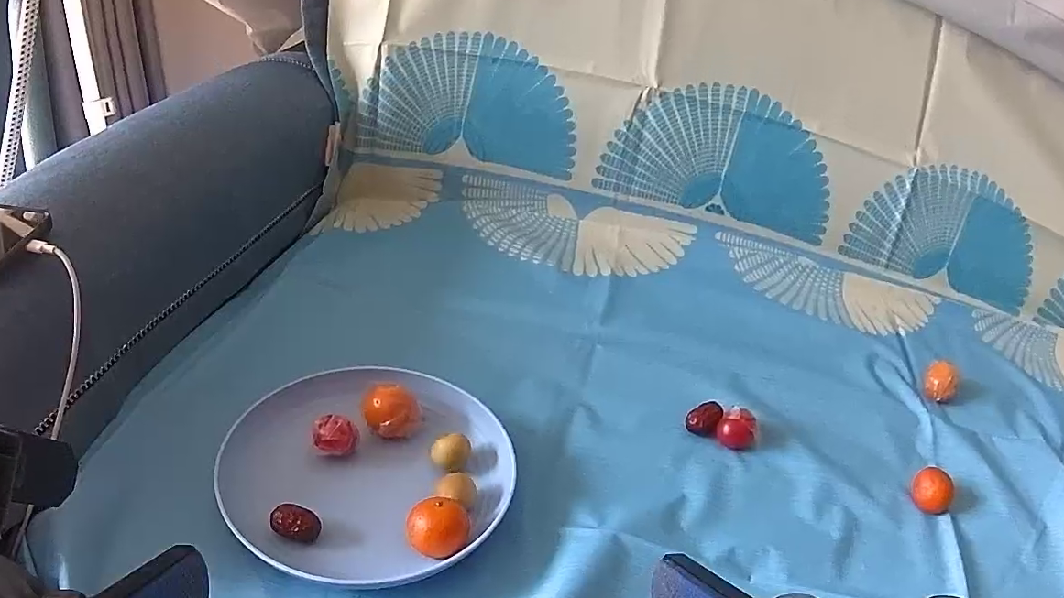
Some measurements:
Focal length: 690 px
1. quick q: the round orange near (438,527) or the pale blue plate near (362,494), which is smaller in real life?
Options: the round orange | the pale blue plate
the round orange
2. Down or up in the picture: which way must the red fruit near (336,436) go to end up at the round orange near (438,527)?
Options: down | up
down
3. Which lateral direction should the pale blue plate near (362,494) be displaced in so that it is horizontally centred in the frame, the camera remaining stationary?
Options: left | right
right
